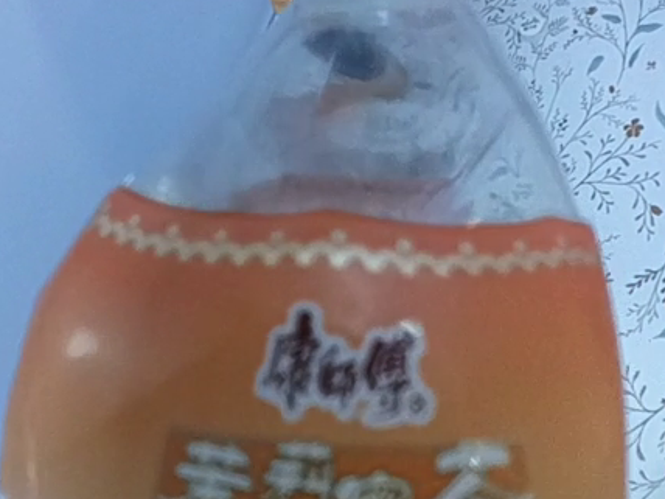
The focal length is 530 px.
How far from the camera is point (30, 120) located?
0.590 meters

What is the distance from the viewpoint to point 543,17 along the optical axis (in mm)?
494

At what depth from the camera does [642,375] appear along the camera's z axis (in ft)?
1.033

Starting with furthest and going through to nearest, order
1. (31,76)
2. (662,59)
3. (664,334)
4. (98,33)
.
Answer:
(98,33) → (31,76) → (662,59) → (664,334)

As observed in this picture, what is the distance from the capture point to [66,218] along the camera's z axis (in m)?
0.630

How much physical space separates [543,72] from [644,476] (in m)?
0.363

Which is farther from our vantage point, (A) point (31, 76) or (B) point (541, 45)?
(A) point (31, 76)

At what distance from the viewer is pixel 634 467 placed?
0.957 ft

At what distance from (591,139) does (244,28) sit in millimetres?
652

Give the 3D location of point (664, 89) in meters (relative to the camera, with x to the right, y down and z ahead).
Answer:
(0.286, -0.134, 0.380)

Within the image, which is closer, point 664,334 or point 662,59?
point 664,334

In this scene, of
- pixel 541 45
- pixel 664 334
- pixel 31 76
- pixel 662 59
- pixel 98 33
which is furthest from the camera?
pixel 98 33

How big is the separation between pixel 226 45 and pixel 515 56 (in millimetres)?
516

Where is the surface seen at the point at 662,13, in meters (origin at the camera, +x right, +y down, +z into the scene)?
(0.317, -0.218, 0.403)

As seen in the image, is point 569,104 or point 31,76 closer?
point 569,104

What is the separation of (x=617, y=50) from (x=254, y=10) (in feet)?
2.159

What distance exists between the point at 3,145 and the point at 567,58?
0.648 metres

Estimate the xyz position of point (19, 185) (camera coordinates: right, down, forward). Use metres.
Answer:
(-0.391, -0.082, 0.582)

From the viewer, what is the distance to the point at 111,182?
0.680 m

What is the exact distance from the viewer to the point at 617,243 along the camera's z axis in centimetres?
36.4

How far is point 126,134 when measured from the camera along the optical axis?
27.49 inches

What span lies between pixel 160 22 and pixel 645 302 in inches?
29.10

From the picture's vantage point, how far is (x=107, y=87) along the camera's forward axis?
0.675 meters
